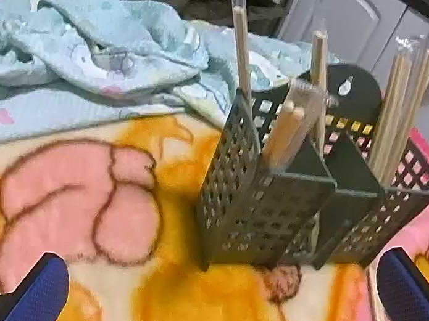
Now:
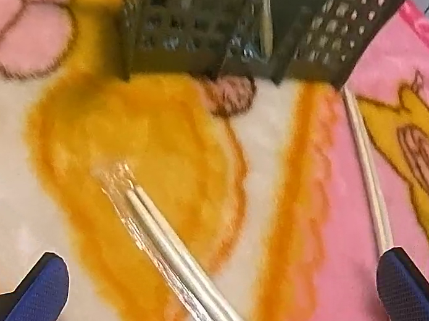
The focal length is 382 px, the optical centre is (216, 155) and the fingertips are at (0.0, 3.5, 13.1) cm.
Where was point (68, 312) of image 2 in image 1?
out of view
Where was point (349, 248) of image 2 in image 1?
out of view
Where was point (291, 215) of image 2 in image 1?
out of view
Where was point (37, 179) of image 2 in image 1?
out of view
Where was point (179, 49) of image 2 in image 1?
[247, 250]
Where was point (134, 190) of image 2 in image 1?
out of view
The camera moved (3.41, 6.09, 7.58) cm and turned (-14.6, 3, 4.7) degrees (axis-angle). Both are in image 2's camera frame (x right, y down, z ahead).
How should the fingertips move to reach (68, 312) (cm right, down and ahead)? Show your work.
Same point in image 1: out of view, so can't triangulate
Estimated depth ≈ 13.9 cm
Right of the camera ≈ -6.1 cm
Down from the camera ≈ 6.5 cm
Offset = (right, down, depth) − fingertips = (-6.1, 6.5, 13.9) − (0.0, 3.5, 13.1) = (-6.1, 3.0, 0.8) cm
Between the fingers? no
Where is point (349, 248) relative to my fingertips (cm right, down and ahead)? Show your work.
Same point in image 1: out of view, so can't triangulate
Estimated depth ≈ 20.3 cm
Right of the camera ≈ 7.5 cm
Down from the camera ≈ 5.3 cm
Offset = (right, down, depth) − fingertips = (7.5, 5.3, 20.3) − (0.0, 3.5, 13.1) = (7.5, 1.8, 7.2) cm
Between the fingers? no
